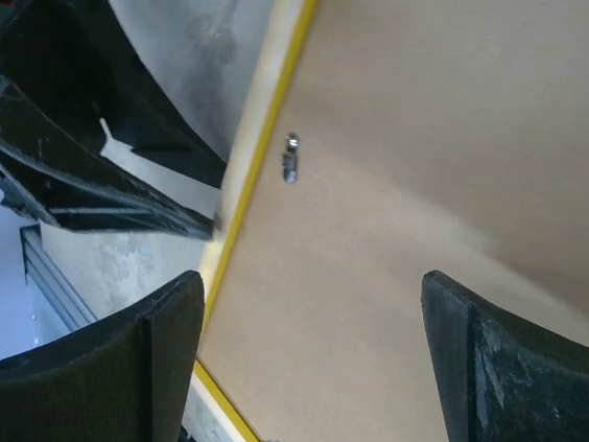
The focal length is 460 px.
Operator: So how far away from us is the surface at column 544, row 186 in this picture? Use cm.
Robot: Roughly 14.8 cm from the viewpoint.
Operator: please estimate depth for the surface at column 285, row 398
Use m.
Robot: I'd estimate 0.278 m.
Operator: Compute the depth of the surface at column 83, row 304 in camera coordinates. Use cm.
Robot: The depth is 51.5 cm.
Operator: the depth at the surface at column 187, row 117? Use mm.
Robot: I'd estimate 286 mm.
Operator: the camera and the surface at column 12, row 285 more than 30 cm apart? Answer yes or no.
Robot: Yes.
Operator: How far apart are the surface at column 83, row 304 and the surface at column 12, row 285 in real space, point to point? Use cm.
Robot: They're about 18.7 cm apart.
